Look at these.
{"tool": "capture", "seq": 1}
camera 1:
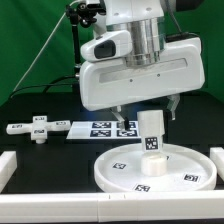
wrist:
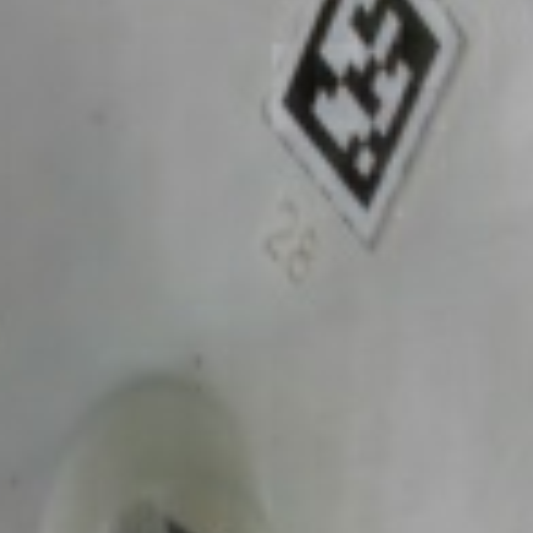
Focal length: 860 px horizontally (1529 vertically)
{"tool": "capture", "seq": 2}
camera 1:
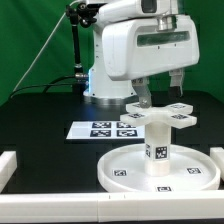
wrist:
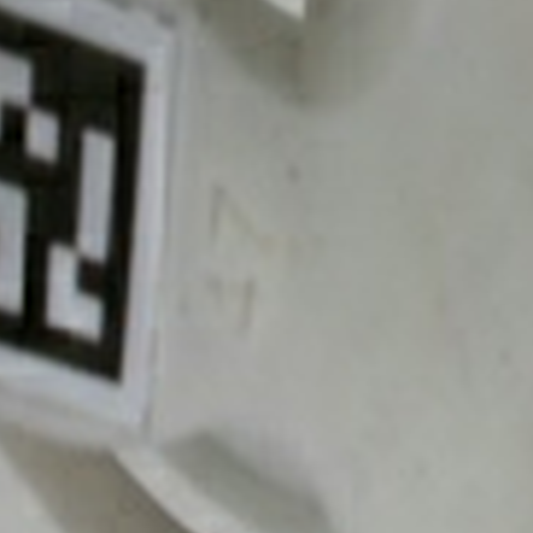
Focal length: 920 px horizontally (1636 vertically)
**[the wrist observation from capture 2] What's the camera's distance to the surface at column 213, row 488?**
227 millimetres

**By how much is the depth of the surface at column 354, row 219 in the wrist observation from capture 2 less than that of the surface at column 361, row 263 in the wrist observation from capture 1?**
72 millimetres

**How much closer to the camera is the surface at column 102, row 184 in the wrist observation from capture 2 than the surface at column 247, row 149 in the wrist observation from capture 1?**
62 millimetres

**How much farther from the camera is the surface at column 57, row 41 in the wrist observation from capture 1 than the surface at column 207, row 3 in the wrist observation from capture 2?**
55 millimetres

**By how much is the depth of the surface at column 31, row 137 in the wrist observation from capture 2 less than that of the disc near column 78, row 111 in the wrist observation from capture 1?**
54 millimetres

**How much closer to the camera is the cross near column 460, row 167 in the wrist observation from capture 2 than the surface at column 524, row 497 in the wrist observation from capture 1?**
90 millimetres

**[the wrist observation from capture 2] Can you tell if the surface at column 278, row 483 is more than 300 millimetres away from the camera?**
nope

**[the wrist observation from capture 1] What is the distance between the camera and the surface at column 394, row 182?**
157 millimetres

